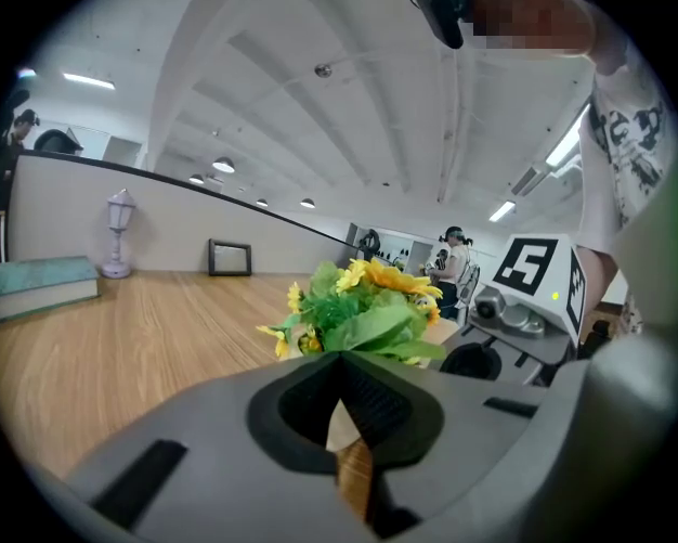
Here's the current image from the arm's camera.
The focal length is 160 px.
Where in the image can you see the plant? Not visible? Then just say N/A. (x=359, y=307)
